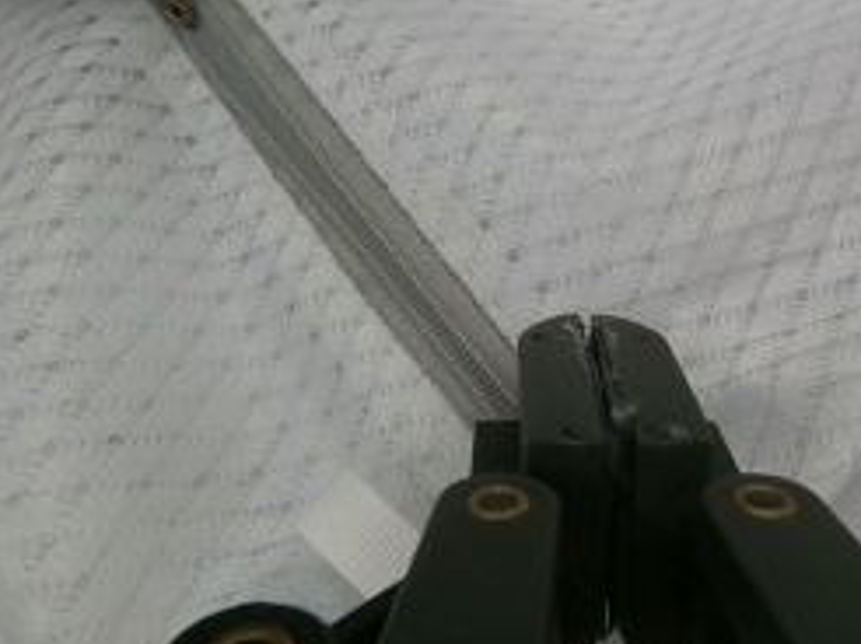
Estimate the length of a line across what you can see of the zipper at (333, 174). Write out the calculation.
True size ≈ 1.3 cm
Edges: (298, 202), (358, 155)
Size in pixels = √((358 - 298)² + (202 - 155)²) = 76 px
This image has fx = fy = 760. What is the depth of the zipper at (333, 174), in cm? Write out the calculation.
Distance = focal length × true size / size in pixels = 760 × 1.3 / 76 = 13.0 cm
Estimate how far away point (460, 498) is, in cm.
6.9
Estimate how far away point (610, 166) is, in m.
0.131
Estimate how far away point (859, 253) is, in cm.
11.7
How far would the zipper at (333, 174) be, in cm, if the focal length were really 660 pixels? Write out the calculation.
Distance = focal length × true size / size in pixels = 660 × 1.3 / 76 = 11.3 cm
